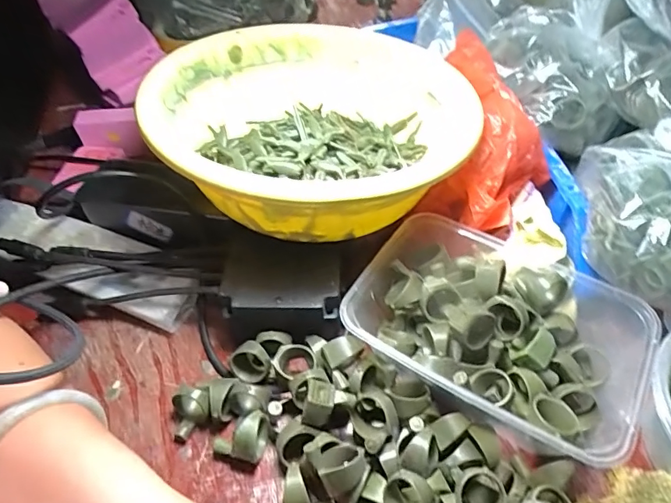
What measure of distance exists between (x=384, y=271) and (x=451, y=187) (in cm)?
8.5

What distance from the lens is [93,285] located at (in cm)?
35.0

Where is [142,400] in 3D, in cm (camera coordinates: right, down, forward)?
(-12.7, 9.9, 31.4)

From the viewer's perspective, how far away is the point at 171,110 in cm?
33.5

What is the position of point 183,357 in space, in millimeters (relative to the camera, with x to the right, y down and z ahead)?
(-106, 74, 332)

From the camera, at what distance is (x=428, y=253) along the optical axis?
326 millimetres

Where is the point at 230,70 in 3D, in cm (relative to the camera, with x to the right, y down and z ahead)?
(-8.7, -15.1, 39.3)

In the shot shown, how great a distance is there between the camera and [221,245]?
336 mm

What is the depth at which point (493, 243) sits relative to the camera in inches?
12.69

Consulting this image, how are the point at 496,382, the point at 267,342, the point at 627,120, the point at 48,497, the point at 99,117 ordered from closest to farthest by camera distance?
1. the point at 48,497
2. the point at 496,382
3. the point at 267,342
4. the point at 627,120
5. the point at 99,117

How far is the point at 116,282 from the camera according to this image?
0.348 m

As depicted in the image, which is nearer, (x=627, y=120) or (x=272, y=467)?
(x=272, y=467)

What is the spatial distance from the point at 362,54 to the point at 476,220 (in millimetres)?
200

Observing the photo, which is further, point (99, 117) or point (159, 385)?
point (99, 117)

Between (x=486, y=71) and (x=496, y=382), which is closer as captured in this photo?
(x=496, y=382)

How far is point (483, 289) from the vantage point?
0.285 meters

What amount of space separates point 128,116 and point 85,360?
0.763ft

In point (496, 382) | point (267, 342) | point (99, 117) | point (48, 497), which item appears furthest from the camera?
point (99, 117)

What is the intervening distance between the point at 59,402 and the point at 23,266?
145 mm

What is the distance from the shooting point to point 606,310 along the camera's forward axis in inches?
12.98

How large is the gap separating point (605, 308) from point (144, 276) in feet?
1.112

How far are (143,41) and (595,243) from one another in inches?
18.11

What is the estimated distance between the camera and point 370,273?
0.294 metres
